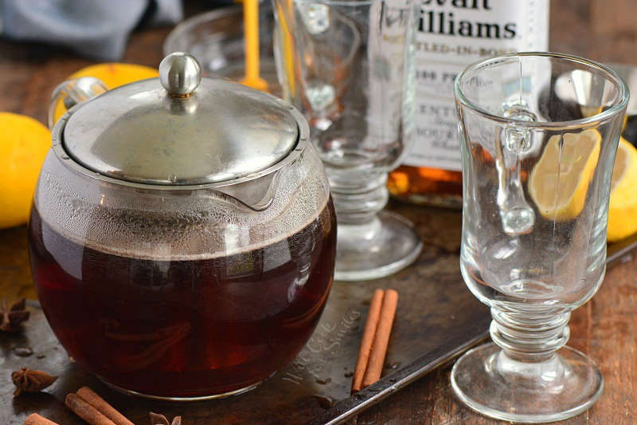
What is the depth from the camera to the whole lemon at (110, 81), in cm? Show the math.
Edges: (48, 121), (156, 69)
Actual size across the view ~ 6.8 cm
Size in pixels = sqrt((156 - 48)**2 + (121 - 69)**2) = 120 px
Focal length ~ 1730 px
Distance from the camera = focal length * actual size / size in pixels = 1730 * 6.8 / 120 = 98.0 cm
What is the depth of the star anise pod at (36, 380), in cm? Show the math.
Edges: (13, 384), (57, 376)
Actual size across the view ~ 2.0 cm
Size in pixels = sqrt((57 - 13)**2 + (384 - 376)**2) = 45 px
Distance from the camera = focal length * actual size / size in pixels = 1730 * 2.0 / 45 = 76.9 cm
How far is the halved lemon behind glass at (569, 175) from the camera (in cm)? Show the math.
Edges: (587, 129), (558, 220)
Actual size across the view ~ 4.2 cm
Size in pixels = sqrt((587 - 558)**2 + (220 - 129)**2) = 96 px
Distance from the camera = focal length * actual size / size in pixels = 1730 * 4.2 / 96 = 75.7 cm
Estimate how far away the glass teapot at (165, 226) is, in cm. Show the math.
Edges: (182, 52), (182, 401)
Actual size across the view ~ 14.9 cm
Size in pixels = 401 - 52 = 349 px
Distance from the camera = focal length * actual size / size in pixels = 1730 * 14.9 / 349 = 73.9 cm
